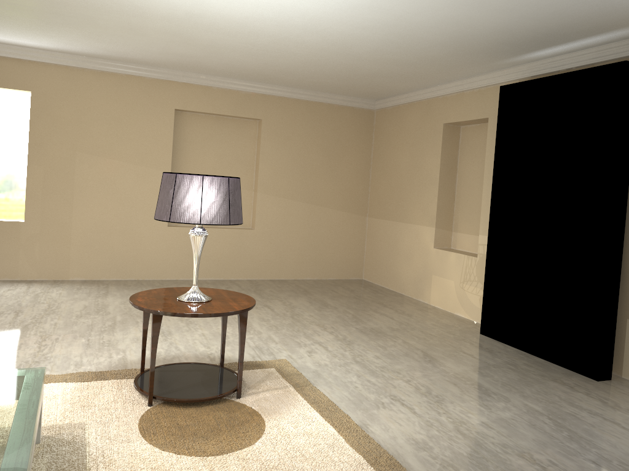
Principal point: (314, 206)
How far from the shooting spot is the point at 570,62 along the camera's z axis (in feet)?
13.9

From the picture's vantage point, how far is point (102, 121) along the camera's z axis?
5839 mm

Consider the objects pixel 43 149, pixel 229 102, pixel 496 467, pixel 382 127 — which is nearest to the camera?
pixel 496 467

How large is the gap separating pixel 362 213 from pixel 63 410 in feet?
16.4

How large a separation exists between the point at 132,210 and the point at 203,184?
357 centimetres

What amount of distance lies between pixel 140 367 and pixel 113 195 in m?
3.07

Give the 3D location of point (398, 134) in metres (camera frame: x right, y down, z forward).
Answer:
(1.02, -0.88, 6.60)

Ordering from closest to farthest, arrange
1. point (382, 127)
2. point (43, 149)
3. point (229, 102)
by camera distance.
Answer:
point (43, 149), point (229, 102), point (382, 127)

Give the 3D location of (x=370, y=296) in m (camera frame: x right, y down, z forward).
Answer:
(0.62, 1.00, 6.05)

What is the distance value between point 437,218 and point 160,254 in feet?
10.2

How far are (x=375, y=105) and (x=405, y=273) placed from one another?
88.4 inches

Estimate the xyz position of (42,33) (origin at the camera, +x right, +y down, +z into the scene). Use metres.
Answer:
(-2.44, -1.55, 4.86)

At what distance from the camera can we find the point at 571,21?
355cm

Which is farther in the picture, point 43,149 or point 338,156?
point 338,156

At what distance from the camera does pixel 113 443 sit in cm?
231

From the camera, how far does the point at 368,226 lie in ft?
23.5

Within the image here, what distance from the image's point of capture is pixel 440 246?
19.2ft

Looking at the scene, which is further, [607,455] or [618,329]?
[618,329]

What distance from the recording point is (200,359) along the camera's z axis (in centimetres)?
353

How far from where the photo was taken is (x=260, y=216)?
6604 mm

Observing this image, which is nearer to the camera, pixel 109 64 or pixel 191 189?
pixel 191 189

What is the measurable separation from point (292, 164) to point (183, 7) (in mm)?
3087

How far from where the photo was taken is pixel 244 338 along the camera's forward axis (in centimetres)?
288
